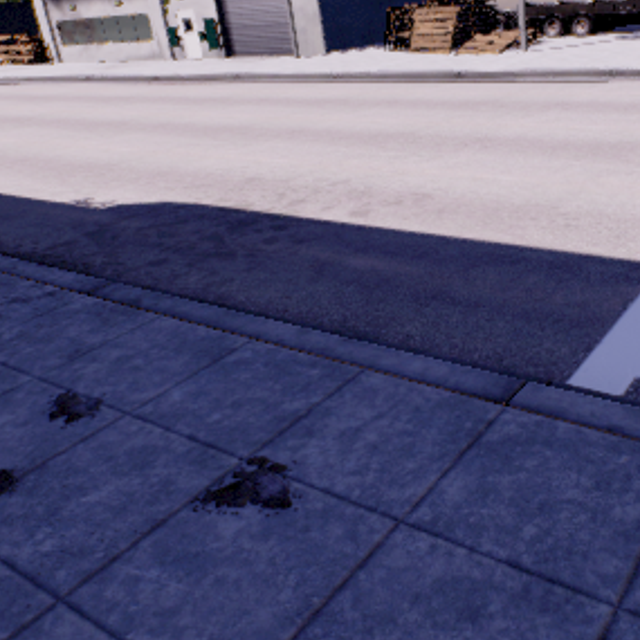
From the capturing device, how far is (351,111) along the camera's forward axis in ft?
60.7

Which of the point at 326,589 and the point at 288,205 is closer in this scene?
the point at 326,589

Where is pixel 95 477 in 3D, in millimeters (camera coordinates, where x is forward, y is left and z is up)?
(5090, 1381, -973)

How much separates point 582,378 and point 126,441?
11.1 ft

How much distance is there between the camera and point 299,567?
3.98 meters

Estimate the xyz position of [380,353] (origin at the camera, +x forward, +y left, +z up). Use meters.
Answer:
(5.83, -0.52, -0.25)

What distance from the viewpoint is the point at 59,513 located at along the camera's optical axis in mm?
4821

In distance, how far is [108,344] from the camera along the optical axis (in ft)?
22.7

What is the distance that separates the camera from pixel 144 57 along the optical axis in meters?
41.4

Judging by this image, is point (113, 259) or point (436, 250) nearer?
point (436, 250)

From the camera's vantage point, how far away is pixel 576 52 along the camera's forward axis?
878 inches

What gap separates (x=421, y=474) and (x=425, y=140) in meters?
10.8

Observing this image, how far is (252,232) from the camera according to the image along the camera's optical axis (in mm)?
10215

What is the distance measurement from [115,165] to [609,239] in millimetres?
11187

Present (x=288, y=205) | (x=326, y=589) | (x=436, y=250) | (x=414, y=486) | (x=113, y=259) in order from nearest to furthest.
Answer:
(x=326, y=589) → (x=414, y=486) → (x=436, y=250) → (x=113, y=259) → (x=288, y=205)

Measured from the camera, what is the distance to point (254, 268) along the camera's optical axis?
8.90 m

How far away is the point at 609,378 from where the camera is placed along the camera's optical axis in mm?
5411

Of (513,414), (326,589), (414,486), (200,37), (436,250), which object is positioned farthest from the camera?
(200,37)

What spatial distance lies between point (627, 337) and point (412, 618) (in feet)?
11.4

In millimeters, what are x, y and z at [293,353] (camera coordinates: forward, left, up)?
(6151, 180, -252)

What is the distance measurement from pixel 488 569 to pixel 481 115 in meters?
13.8

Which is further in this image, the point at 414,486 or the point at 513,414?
the point at 513,414

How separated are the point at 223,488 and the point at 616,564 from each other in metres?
2.36
